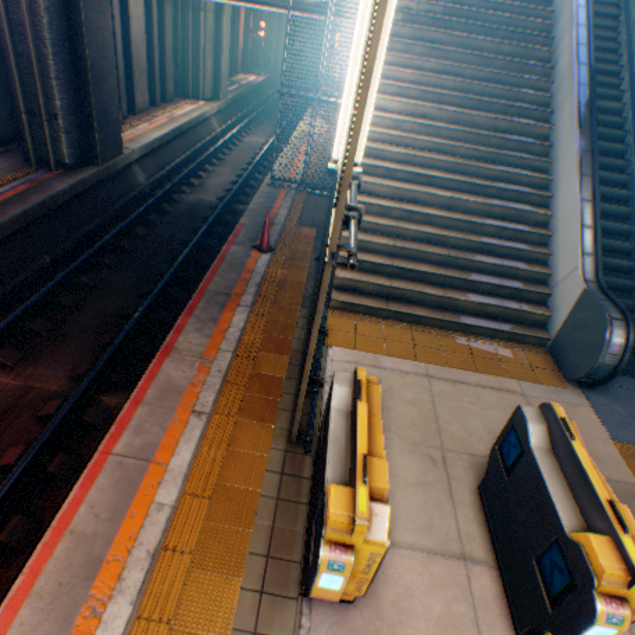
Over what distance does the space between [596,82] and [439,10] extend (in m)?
4.09

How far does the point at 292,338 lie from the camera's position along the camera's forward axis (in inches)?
286

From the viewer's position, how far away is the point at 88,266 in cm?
1027

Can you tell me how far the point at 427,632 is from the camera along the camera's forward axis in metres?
3.71

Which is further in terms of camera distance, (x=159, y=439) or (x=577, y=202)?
(x=577, y=202)

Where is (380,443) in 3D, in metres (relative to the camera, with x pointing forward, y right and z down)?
(3.83, 0.54, 1.12)

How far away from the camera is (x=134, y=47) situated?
18.1m

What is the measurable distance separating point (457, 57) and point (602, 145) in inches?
147

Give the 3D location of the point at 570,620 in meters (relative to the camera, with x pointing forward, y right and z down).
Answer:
(3.25, 1.90, 2.30)

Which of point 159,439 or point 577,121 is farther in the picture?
point 577,121

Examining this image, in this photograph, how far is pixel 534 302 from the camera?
28.5 ft

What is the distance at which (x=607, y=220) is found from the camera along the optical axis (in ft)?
32.7

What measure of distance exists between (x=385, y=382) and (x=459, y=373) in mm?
1363

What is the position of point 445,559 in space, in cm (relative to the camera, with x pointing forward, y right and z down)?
(435, 129, 247)

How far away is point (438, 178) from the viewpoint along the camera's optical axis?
30.9 feet

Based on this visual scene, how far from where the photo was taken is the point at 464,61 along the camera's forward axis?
35.7 feet

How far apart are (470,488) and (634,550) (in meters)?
2.09

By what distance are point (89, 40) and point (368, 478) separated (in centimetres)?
1306

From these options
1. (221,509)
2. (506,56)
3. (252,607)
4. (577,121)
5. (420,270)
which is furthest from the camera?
(506,56)

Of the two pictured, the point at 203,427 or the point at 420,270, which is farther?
the point at 420,270

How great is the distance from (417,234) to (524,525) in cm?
597

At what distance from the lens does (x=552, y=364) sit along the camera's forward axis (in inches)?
311

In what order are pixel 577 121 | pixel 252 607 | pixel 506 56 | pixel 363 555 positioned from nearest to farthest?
pixel 363 555 → pixel 252 607 → pixel 577 121 → pixel 506 56
